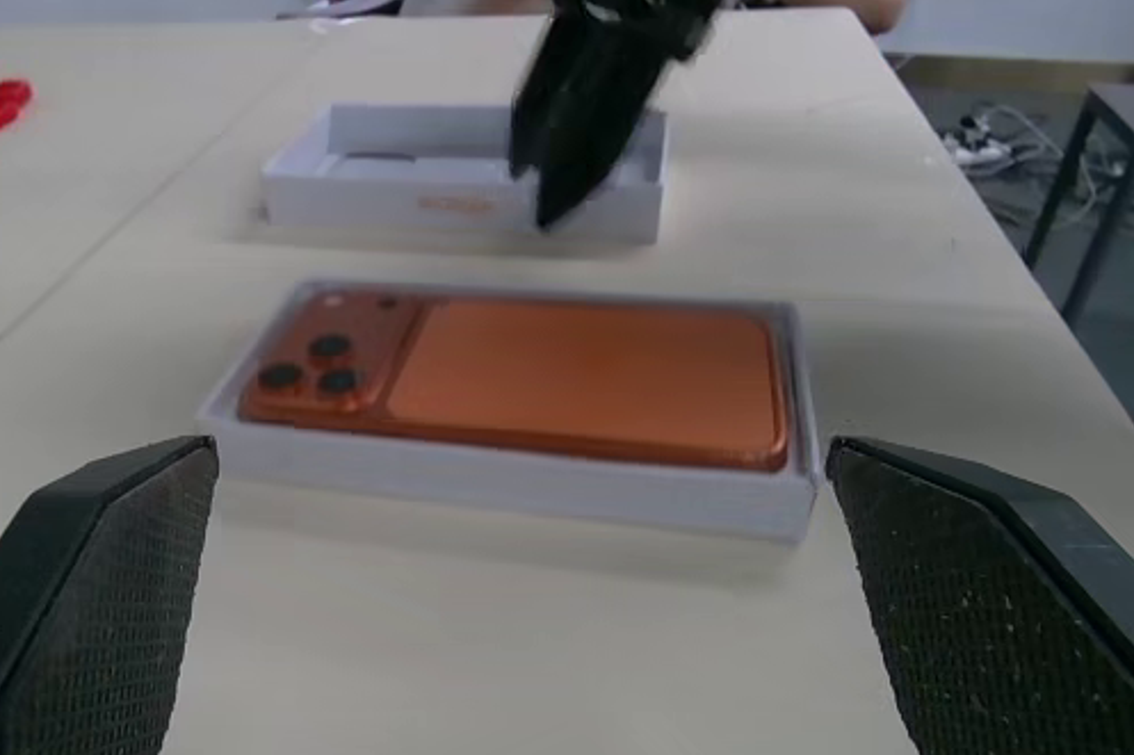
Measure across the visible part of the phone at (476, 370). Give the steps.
Physical span ≈ 15.5 cm
Edges: (261, 356), (785, 392)
Span in the image = √((785 − 261)² + (392 − 356)²) = 525 px
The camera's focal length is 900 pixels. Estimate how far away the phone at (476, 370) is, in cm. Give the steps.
Depth = focal length × physical span / span in the image = 900 × 15.5 / 525 = 26.6 cm
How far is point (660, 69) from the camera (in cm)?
31.4
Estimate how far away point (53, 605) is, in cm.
6.4
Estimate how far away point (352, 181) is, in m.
0.395
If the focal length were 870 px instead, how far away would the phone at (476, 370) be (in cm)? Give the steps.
Depth = focal length × physical span / span in the image = 870 × 15.5 / 525 = 25.7 cm
